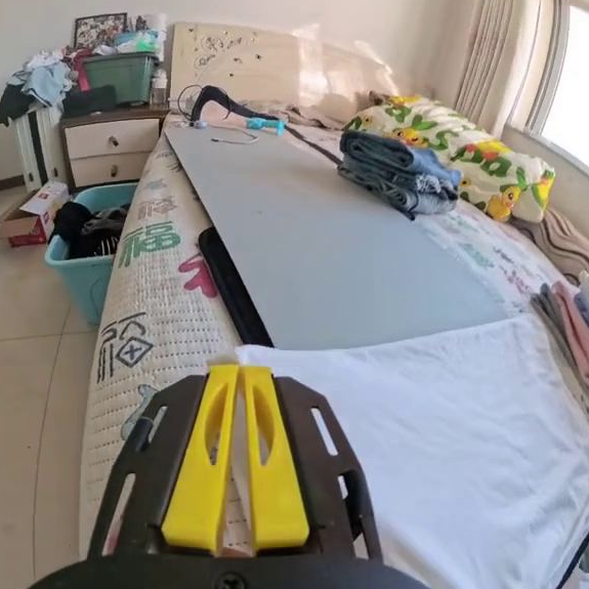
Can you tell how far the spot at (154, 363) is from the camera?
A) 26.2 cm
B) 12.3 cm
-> A
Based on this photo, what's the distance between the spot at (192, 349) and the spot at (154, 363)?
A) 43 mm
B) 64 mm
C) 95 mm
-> A
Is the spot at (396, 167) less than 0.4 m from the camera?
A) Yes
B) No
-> B
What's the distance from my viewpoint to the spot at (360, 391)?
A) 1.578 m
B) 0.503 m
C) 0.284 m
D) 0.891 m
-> C
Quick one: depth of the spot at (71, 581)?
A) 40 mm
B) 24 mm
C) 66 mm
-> B
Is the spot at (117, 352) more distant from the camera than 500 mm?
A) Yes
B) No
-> B
